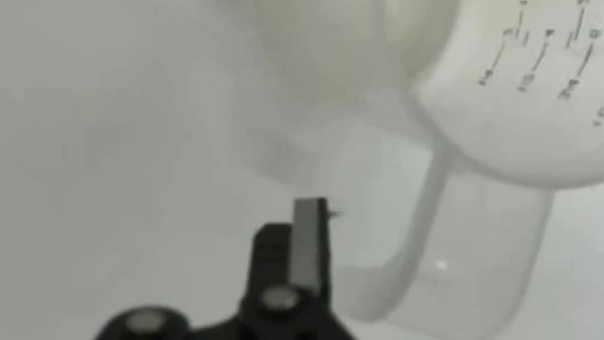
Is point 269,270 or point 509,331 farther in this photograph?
point 509,331

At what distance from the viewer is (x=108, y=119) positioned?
0.221m

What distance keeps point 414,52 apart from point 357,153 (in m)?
0.034

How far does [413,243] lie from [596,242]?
73 mm

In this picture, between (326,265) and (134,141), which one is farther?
(134,141)

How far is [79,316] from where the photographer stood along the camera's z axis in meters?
0.224

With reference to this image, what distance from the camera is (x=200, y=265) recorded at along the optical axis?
234 mm

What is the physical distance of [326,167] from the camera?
0.245 metres

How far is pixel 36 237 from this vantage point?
217 millimetres

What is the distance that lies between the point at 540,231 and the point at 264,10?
120 mm

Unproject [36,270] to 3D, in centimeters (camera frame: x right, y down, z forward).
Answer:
(-6.8, 2.6, 21.8)

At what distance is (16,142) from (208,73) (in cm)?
5.3

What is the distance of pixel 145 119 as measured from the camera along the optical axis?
0.736ft

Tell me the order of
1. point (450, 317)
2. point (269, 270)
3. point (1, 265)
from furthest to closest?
point (450, 317) → point (1, 265) → point (269, 270)

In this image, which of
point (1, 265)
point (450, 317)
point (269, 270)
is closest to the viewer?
point (269, 270)

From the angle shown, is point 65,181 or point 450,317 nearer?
point 65,181

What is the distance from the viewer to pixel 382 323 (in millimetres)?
258

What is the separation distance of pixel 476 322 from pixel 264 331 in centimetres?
16.7

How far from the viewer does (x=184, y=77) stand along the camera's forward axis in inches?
8.94

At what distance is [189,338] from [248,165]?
0.122m

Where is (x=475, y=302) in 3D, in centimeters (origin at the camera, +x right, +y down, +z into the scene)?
(5.6, 4.3, 27.0)

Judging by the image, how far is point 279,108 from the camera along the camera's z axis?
0.781 ft

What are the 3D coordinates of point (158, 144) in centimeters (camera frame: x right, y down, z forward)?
(-3.9, -0.7, 22.6)
